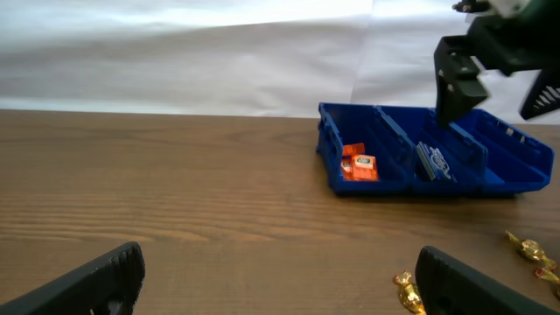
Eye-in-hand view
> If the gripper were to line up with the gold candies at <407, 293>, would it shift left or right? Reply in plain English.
The gold candies at <407, 293> lies to the gripper's right.
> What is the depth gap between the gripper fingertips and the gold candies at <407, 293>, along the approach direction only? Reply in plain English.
Counting only the direction the gripper points, the gold candies at <407, 293> is ahead of the jaw tips by 12.3 cm.
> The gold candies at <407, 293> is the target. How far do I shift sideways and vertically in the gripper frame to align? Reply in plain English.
The sideways and vertical offset from the gripper's axis to the gold candies at <407, 293> is 12.1 cm to the right and 16.5 cm down.
